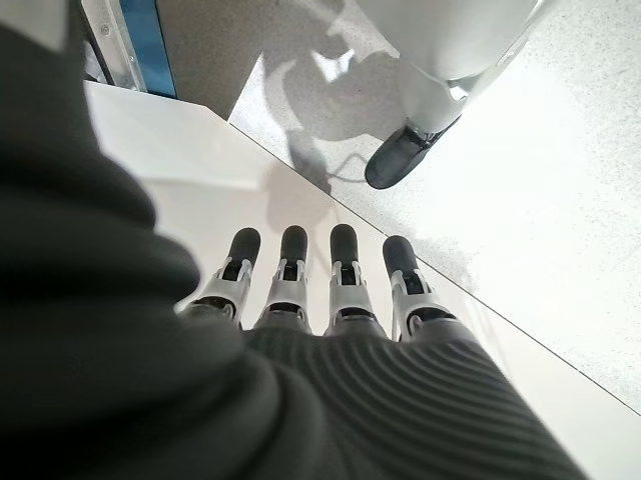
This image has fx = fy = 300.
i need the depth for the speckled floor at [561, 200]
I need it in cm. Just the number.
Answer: 45.1
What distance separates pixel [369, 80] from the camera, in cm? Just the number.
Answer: 47.9
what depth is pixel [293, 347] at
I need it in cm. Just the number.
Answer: 7.1
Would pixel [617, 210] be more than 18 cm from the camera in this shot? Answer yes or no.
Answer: Yes
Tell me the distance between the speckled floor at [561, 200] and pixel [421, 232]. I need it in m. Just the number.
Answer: 0.203
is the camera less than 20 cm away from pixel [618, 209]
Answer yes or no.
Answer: No
